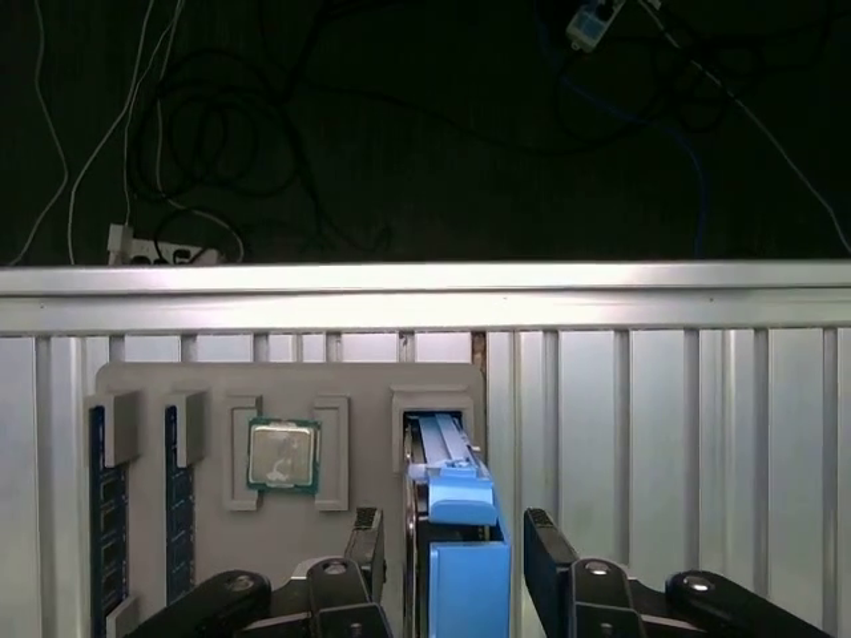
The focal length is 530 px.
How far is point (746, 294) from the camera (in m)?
0.29
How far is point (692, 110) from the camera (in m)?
1.12
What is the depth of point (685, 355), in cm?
29.2
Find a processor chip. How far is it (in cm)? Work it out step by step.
Pixel: (282, 445)
Edge pixels: (282, 490), (284, 421)
Apparent size = sqrt((284 - 282)^2 + (490 - 421)^2) = 69 px
Actual size ≈ 3.6 cm
Distance = focal length * actual size / apparent size = 530 * 3.6 / 69 = 27.7 cm
